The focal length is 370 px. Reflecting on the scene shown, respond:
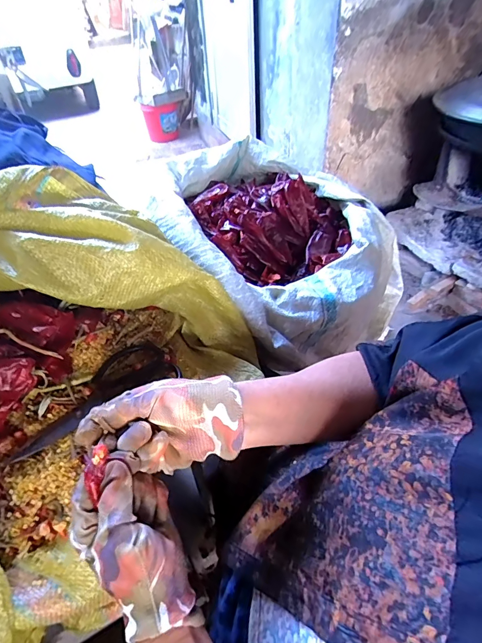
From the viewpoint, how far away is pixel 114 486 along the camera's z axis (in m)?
0.27

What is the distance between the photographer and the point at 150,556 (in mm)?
259

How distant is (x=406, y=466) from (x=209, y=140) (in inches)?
96.50

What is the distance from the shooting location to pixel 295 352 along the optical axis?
55.2 centimetres

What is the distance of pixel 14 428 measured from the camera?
401 millimetres

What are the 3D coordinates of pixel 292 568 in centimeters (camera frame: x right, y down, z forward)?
(4.0, 19.7, 30.5)

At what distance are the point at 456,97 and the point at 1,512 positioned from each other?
1.47 metres

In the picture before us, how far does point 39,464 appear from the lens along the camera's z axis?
1.193ft

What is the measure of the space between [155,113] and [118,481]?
8.087ft

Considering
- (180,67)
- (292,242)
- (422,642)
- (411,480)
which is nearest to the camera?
(422,642)

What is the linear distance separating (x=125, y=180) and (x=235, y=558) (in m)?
2.42

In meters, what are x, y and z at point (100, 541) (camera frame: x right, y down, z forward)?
(-0.098, 0.152, 0.256)

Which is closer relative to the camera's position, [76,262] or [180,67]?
[76,262]

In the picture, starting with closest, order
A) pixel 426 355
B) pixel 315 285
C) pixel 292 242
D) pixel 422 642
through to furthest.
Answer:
pixel 422 642
pixel 426 355
pixel 315 285
pixel 292 242

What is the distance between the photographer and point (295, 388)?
338mm

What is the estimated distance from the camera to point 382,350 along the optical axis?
384mm

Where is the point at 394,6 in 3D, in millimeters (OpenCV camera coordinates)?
(428, -888, 1031)

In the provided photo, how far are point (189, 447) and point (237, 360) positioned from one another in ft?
0.75

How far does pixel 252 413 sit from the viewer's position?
322 millimetres

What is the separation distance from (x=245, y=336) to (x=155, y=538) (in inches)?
12.37

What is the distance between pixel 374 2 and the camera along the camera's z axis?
0.98m

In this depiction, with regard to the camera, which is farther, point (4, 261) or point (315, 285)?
point (315, 285)

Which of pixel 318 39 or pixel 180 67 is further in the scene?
pixel 180 67
